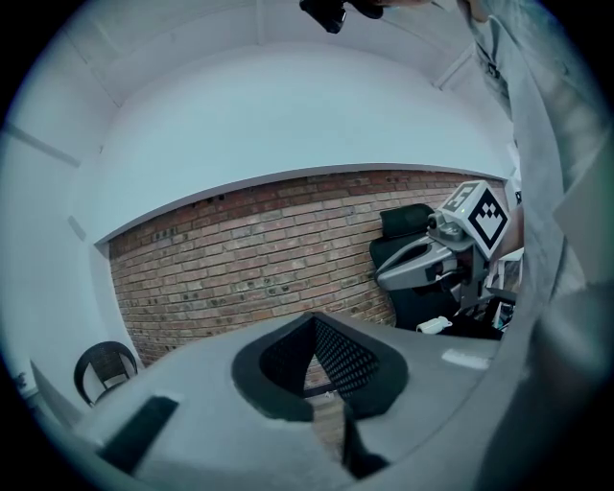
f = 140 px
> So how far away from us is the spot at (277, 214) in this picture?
~78.5 centimetres
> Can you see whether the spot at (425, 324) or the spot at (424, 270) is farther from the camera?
The spot at (425, 324)
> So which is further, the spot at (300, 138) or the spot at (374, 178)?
The spot at (374, 178)
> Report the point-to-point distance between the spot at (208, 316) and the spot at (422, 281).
~100.7 centimetres
